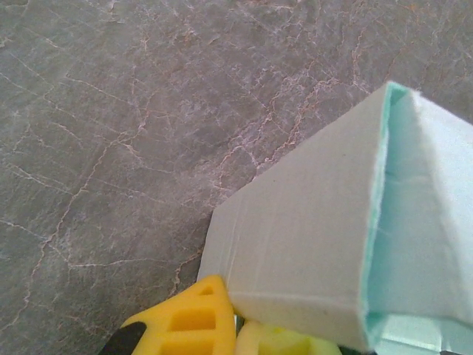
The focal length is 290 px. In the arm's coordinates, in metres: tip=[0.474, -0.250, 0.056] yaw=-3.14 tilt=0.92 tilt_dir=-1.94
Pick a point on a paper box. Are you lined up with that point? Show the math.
Paper box: pixel (310, 244)
Where the gripper would land, going straight down: (236, 285)
Offset right in the image ≈ -0.003 m
Offset up in the image ≈ 0.006 m
Image right, in the arm's axes = (cos(yaw), sin(yaw)) = (cos(-3.14), sin(-3.14)) = (-1.000, -0.002)
Image up, in the arm's axes = (-sin(yaw), cos(yaw)) = (0.002, -1.000)
Move = offset right · image right + offset up · image up = -0.003 · (-1.000, -0.002) + 0.006 · (0.002, -1.000) = (0.003, -0.006) m
Goal = tip + move = (0.474, -0.250) + (0.003, -0.006) = (0.477, -0.256) m
Distance to move = √(0.003² + (-0.006)²) = 0.007 m
Lined up (within 0.02 m)? 0.007 < 0.02, so yes
